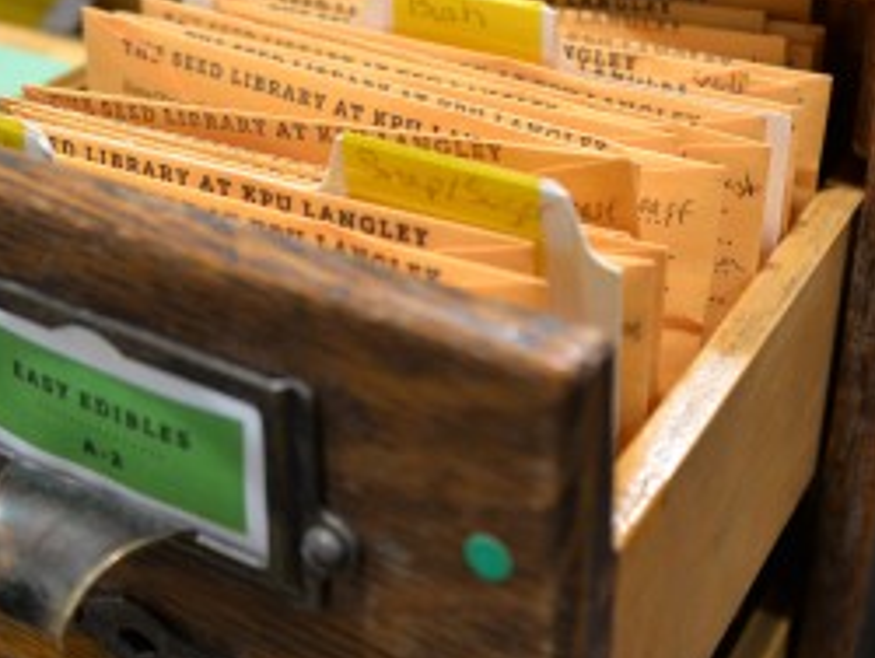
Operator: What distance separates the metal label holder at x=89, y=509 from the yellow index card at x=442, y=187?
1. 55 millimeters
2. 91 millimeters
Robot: 2
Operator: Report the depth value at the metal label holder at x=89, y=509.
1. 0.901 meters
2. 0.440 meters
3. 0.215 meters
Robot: 2
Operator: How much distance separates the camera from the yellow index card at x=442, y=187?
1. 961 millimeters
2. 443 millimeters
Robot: 2
